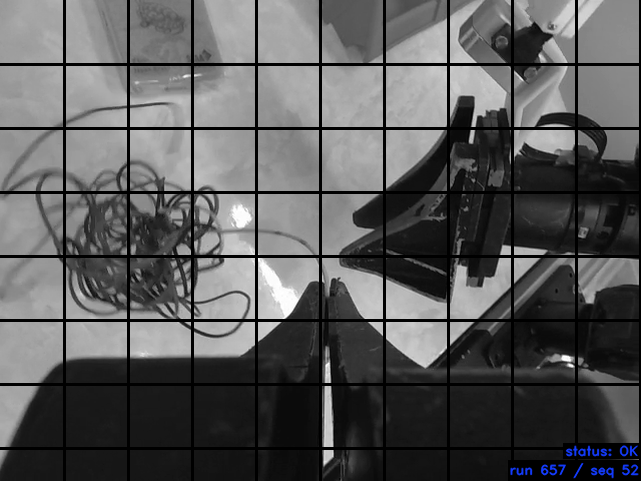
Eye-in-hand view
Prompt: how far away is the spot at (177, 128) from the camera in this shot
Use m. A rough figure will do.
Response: Roughly 0.30 metres from the viewpoint.

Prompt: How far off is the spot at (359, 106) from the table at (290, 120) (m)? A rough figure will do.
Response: Straight line: 0.08 metres.

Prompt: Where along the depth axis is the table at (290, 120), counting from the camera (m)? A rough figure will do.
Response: It's 0.35 metres away.

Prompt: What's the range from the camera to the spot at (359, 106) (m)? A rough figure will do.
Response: Approximately 0.39 metres.

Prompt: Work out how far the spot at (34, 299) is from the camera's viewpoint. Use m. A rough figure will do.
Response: It's roughly 0.25 metres from the lens.

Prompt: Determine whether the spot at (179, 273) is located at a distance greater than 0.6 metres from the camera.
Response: No.

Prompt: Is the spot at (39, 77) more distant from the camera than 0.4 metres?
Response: No.

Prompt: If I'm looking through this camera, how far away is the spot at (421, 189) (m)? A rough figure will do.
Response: Roughly 0.28 metres from the viewpoint.

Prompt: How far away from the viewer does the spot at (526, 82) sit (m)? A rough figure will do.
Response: 0.19 metres from the camera.

